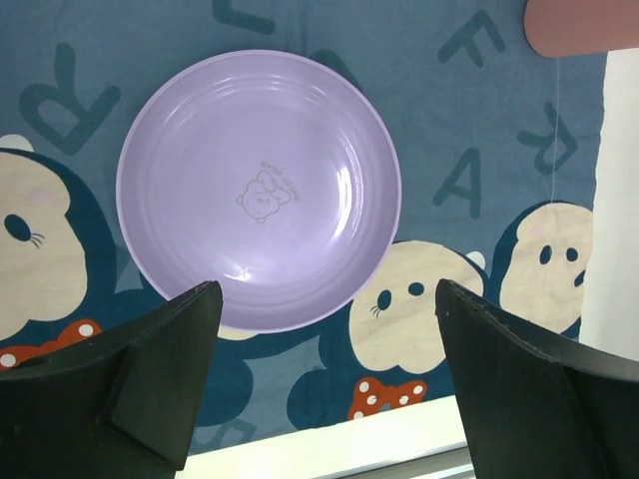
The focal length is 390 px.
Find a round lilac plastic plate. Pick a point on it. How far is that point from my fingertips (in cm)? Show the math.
Where the fingertips would meet: pixel (327, 290), depth ≈ 14.9 cm
Round lilac plastic plate: pixel (258, 185), depth ≈ 29.2 cm
Ahead = object depth - fingertip depth = 29.2 - 14.9 = 14.3 cm
Right of the fingertips ≈ -5.1 cm
Down from the fingertips ≈ -6.0 cm
Total distance = √(ahead² + right² + down²) = √(14.3² + (-5.1)² + (-6.0)²) = 16.3 cm
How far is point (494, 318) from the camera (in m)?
0.10
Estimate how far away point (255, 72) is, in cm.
26.3
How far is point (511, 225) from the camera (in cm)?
35.9
